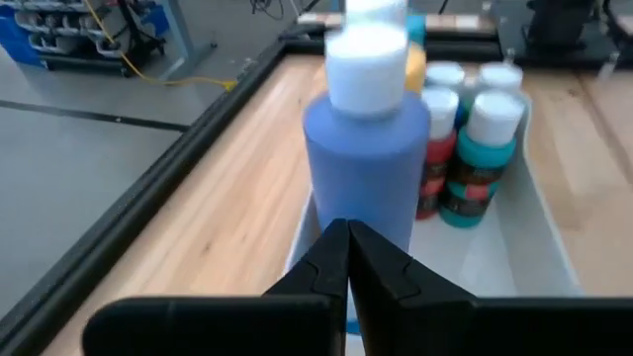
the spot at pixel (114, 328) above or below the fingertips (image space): below
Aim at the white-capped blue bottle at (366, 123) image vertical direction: up
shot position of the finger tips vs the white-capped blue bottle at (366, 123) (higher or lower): lower
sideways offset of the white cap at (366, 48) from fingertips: right: 0.2 inches
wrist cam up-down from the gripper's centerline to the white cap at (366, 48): up: 2.4 inches
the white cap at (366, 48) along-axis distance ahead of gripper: 0.5 inches
